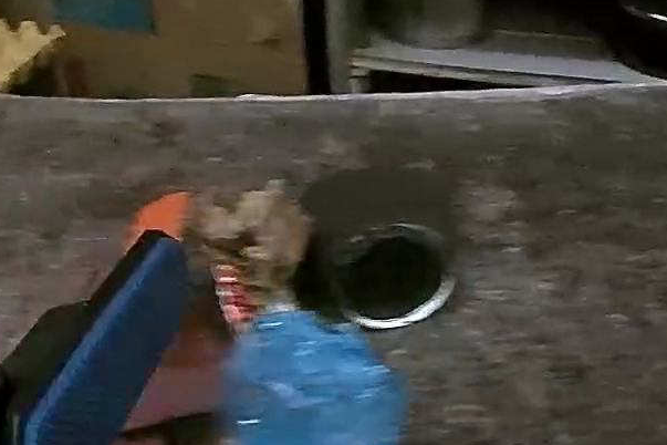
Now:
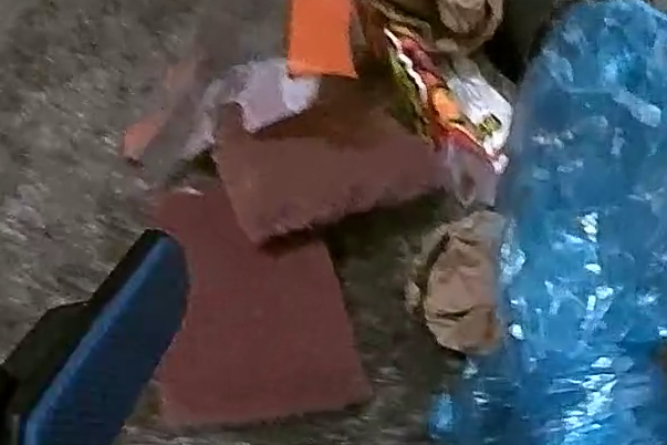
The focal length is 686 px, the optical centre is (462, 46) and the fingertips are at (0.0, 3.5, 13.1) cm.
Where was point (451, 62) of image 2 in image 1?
[268, 292]
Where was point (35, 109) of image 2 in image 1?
out of view
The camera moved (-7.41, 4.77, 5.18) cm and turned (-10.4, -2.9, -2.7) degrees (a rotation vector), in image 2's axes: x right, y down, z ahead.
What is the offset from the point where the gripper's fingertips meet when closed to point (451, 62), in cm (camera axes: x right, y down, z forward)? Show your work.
Same point in image 1: (268, 292)
Lens distortion: too large to triangulate
Estimated depth ~ 25.2 cm
Right of the camera = (x - centre x) * depth / focal length = (451 - 462) * 25.2 / 686 = -0.4 cm
Down from the camera = (y - centre y) * depth / focal length = (62 - 46) * 25.2 / 686 = 0.6 cm
Offset = (right, down, depth) - fingertips = (-0.4, 0.6, 25.2) - (0.0, 3.5, 13.1) = (-0.4, -2.9, 12.1) cm
Between the fingers? no
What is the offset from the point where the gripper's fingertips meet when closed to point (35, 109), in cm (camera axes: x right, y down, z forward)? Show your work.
Same point in image 1: out of view, so can't triangulate
Estimated depth ~ 24.7 cm
Right of the camera ~ -17.9 cm
Down from the camera ~ 2.6 cm
Offset = (right, down, depth) - fingertips = (-17.9, 2.6, 24.7) - (0.0, 3.5, 13.1) = (-17.9, -0.9, 11.6) cm
Between the fingers? no
